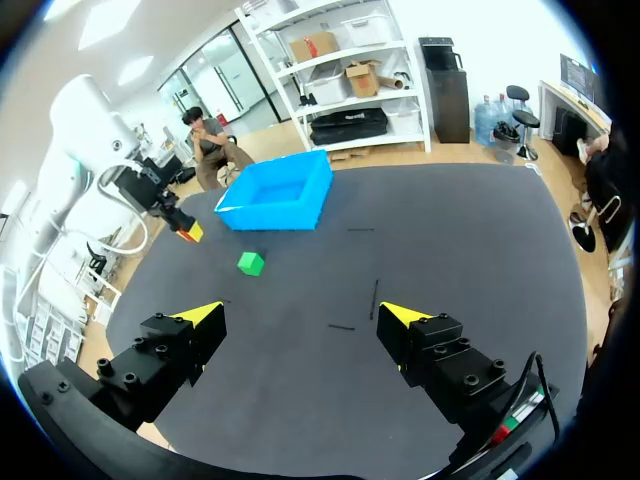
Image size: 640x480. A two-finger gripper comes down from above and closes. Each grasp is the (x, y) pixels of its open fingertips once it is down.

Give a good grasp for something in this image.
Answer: [[244, 284], [261, 250]]

